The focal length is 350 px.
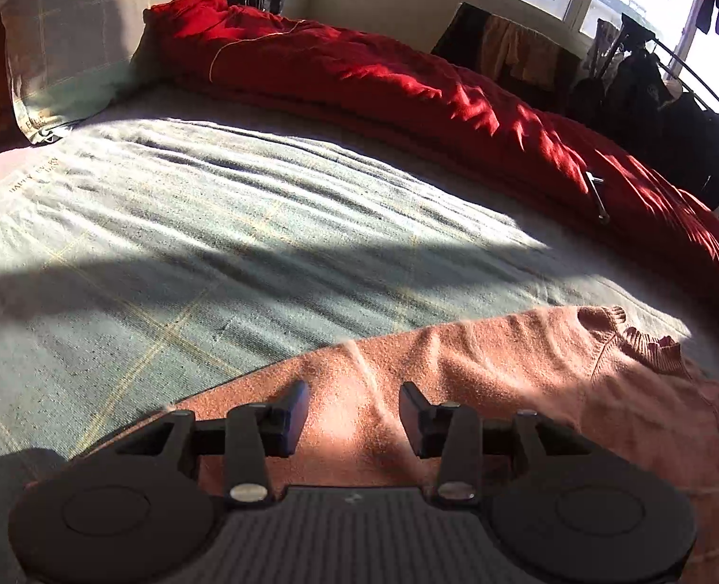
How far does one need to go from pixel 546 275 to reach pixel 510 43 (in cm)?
136.2

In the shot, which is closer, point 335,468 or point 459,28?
point 335,468

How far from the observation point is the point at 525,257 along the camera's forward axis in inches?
17.38

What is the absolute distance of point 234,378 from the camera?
22.7cm

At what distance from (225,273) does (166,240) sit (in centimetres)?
7.8

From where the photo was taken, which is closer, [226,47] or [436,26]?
[226,47]

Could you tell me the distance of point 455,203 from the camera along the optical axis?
49.0 cm

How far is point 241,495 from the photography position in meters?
0.059

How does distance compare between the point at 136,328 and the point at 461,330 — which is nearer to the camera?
the point at 136,328

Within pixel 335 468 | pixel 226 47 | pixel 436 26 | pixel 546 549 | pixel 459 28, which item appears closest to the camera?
pixel 546 549

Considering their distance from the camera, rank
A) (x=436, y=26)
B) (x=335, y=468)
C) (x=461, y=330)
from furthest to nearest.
1. (x=436, y=26)
2. (x=461, y=330)
3. (x=335, y=468)

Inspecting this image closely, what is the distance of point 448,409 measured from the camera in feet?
0.349

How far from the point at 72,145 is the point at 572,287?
0.793 m

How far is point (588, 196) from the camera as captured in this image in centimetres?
54.5

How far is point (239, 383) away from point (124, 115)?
597 mm

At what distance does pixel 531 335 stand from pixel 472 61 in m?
1.471

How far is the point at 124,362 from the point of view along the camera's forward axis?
0.679 ft

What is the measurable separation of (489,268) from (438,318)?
0.417 feet

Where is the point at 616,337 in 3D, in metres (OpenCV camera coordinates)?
(0.329, 0.054, 0.361)

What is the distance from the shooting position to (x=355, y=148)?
0.526m

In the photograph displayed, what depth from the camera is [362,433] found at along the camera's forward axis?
8.66 inches

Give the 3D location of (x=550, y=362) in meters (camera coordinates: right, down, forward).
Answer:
(0.190, 0.068, 0.309)

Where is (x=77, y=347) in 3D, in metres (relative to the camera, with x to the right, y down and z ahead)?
(-0.211, 0.039, 0.200)
